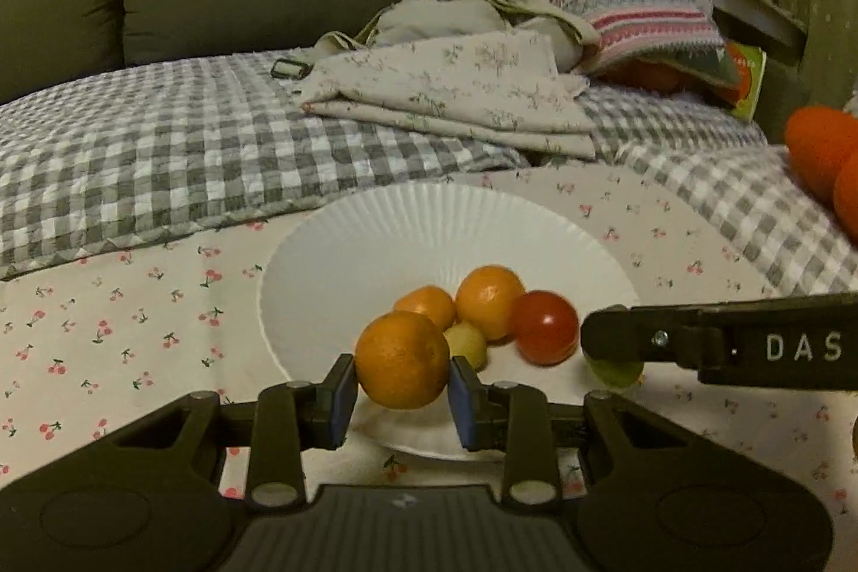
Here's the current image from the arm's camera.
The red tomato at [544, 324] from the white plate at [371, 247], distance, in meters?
~0.127 m
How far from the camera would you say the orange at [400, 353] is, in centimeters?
~14.6 cm
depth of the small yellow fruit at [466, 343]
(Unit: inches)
~8.6 in
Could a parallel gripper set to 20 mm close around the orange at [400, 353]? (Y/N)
N
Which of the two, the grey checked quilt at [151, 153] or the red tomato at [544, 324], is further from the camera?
The grey checked quilt
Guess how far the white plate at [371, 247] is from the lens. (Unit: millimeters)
~288 mm
